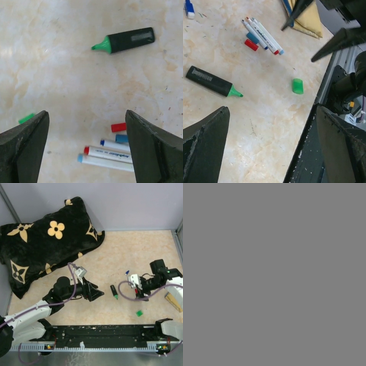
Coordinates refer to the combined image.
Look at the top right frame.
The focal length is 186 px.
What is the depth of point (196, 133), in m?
0.090
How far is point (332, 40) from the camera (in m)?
0.299
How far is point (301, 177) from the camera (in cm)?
33.8
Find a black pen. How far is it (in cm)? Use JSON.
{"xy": [212, 81], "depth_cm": 30.7}
